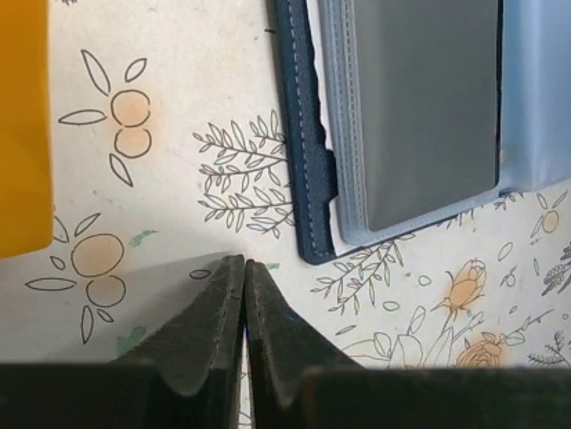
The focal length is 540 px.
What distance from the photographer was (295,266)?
161 mm

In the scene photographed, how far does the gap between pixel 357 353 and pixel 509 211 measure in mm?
78

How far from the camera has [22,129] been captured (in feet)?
0.203

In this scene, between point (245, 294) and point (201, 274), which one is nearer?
point (245, 294)

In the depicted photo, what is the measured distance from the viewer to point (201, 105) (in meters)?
0.135

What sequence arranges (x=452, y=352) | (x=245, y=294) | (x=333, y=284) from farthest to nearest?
(x=452, y=352) > (x=333, y=284) > (x=245, y=294)

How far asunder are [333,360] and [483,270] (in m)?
0.141

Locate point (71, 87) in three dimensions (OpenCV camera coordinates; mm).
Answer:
(-48, -28, 118)

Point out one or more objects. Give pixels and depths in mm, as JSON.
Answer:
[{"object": "holder", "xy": [302, 147], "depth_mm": 148}]

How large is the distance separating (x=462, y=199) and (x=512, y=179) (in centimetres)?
2.5

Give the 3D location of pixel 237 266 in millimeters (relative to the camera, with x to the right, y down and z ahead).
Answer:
(-12, 13, 133)

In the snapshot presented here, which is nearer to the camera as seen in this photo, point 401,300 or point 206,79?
point 206,79

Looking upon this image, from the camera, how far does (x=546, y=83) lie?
174 millimetres

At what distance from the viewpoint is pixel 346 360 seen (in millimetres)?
81

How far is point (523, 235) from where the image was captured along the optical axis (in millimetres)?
211

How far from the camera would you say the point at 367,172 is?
0.150 metres

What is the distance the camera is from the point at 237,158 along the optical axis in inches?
5.64
